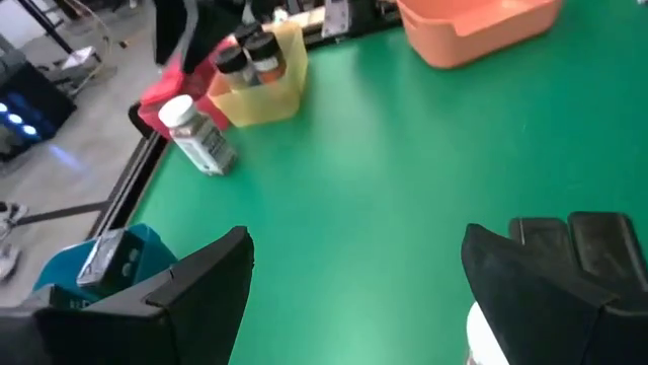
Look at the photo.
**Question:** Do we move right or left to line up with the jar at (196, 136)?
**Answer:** left

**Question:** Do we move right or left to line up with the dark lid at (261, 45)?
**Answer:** left

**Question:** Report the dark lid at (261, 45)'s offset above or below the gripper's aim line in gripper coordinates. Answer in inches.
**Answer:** 3.3 in up

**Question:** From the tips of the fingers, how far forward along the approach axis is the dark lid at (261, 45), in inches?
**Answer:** about 15.1 in

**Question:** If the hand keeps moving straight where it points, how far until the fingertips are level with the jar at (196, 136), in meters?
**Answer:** about 0.306 m

